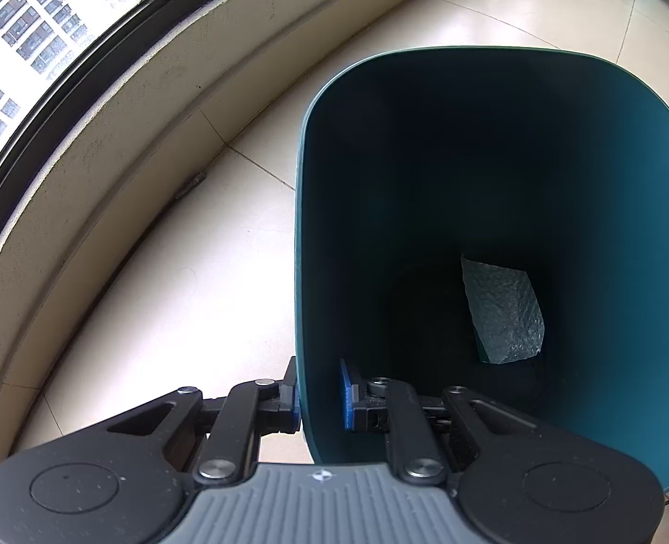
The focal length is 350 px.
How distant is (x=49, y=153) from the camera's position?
32.3cm

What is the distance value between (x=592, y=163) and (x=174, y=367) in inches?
18.53

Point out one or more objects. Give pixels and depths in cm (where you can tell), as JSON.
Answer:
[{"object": "curved low wall", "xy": [103, 165], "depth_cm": 36.5}, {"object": "dark green trash bin", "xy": [606, 165], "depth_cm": 17.7}, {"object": "crumpled grey-green sheet", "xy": [503, 313]}]

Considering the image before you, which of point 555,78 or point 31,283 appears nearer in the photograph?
point 555,78

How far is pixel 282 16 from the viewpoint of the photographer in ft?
1.442

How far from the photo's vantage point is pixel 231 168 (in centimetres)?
49.3

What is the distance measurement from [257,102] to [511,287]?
455 mm

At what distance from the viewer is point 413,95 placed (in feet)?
0.575

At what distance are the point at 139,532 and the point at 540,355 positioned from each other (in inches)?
12.98

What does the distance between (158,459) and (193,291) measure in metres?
0.395

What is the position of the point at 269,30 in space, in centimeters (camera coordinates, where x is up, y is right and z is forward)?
(37.4, -9.8, 44.0)

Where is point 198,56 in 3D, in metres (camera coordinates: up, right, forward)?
(0.292, -0.180, 0.379)

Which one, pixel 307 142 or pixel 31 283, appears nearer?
pixel 307 142

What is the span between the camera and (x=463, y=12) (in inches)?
22.81

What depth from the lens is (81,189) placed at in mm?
353

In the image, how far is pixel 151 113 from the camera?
0.379 meters

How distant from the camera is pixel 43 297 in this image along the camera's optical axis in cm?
36.0

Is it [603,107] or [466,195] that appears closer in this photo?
[603,107]
